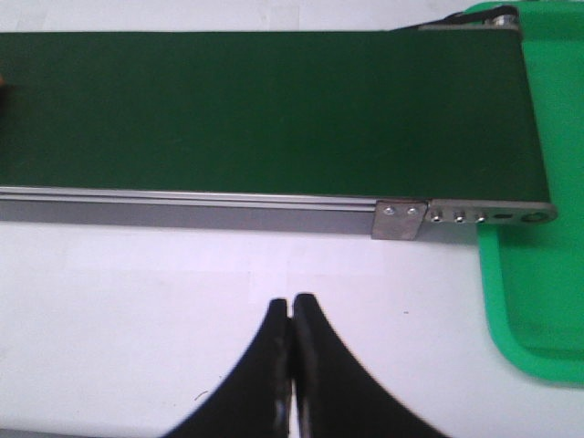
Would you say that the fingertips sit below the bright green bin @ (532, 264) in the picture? yes
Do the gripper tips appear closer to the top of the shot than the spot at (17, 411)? yes
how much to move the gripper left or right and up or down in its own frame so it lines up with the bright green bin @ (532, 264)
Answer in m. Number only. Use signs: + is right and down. [+0.18, +0.09]
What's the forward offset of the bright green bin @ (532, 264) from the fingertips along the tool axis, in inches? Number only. 8
